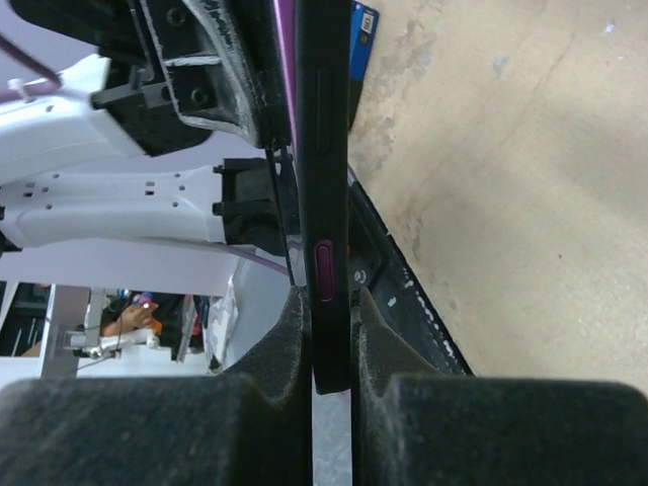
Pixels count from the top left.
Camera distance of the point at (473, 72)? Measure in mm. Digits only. 355
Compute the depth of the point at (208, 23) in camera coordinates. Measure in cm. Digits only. 13.9
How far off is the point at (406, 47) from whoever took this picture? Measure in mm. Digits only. 455
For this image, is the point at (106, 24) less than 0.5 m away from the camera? Yes
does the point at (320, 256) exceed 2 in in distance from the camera Yes
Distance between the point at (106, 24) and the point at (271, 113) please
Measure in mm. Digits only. 186
